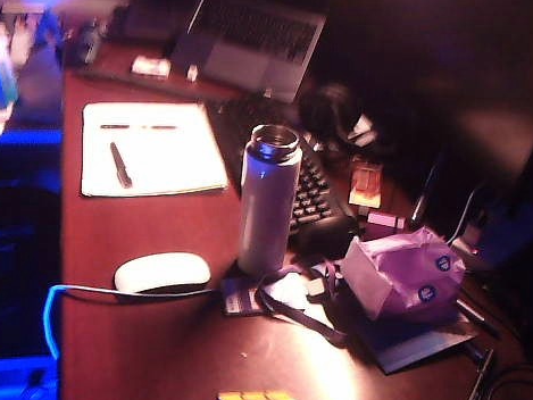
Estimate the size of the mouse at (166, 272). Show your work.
Actual size ≈ 11.5 cm
Edges: (115, 274), (209, 271)
Apparent size = √((209 − 115)² + (274 − 271)²) = 94 px
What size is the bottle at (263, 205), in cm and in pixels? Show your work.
Actual size ≈ 20.3 cm
Edges: (252, 275), (278, 125)
Apparent size = √((278 − 252)² + (275 − 125)²) = 152 px
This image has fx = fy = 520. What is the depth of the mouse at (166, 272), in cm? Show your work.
Depth = focal length × actual size ÷ apparent size = 520 × 11.5 ÷ 94 = 63.6 cm
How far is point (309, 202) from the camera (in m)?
0.800
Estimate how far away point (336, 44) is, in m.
1.128
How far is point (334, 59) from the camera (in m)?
1.152
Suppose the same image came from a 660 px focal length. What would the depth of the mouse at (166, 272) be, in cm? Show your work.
Depth = focal length × actual size ÷ apparent size = 660 × 11.5 ÷ 94 = 80.7 cm
